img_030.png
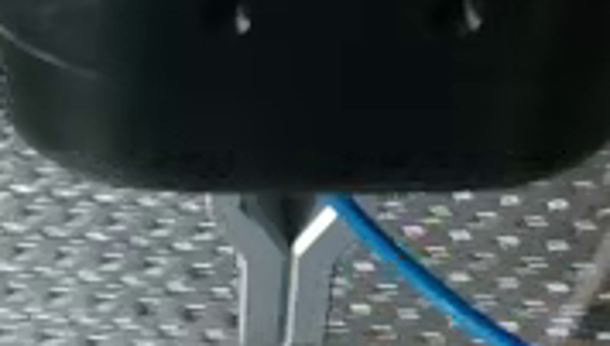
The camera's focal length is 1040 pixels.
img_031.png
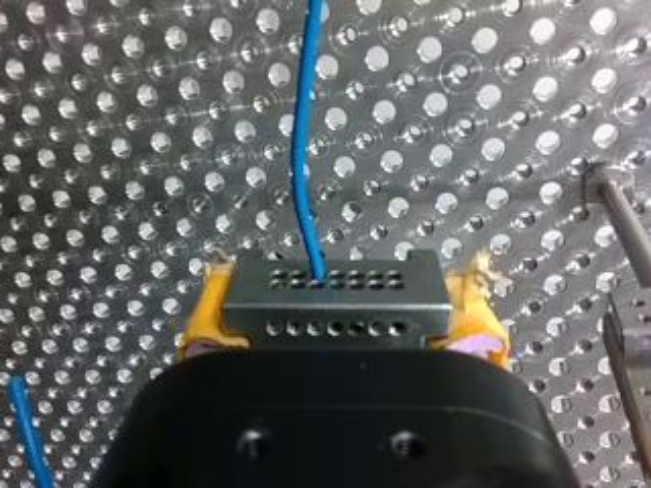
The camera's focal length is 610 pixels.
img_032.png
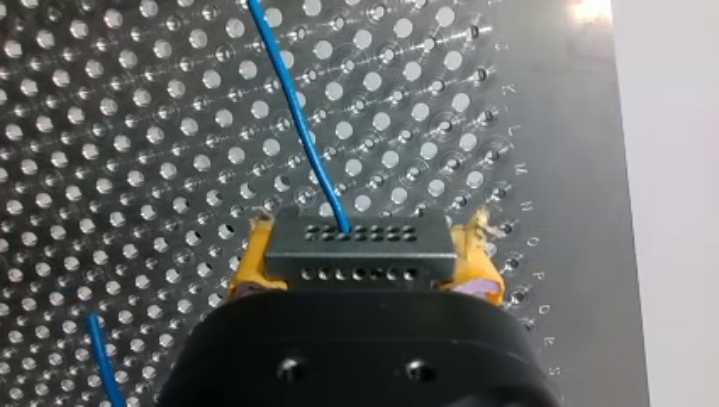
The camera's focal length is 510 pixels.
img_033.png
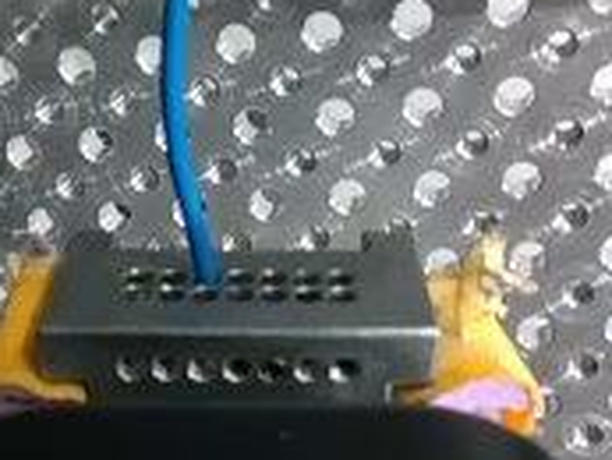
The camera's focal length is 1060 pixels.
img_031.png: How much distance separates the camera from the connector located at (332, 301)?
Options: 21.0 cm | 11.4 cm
11.4 cm
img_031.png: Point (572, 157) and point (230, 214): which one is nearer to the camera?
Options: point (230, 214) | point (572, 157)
point (572, 157)
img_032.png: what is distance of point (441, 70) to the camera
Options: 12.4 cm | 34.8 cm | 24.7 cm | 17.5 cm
24.7 cm
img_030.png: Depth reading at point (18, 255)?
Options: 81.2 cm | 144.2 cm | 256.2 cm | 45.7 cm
45.7 cm
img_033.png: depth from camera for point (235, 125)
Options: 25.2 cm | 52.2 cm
25.2 cm
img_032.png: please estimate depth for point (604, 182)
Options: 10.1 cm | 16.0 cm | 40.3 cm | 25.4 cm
25.4 cm
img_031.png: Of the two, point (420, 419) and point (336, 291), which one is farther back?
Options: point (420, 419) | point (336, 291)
point (336, 291)
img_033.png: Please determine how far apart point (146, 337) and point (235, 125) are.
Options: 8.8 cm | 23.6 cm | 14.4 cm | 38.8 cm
14.4 cm
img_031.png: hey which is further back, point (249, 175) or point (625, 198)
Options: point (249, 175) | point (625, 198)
point (249, 175)
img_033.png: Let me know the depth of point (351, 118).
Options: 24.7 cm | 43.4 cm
24.7 cm
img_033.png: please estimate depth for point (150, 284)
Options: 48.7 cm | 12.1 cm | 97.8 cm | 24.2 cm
12.1 cm
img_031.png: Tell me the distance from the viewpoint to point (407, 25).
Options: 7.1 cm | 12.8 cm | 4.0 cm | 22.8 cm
22.8 cm
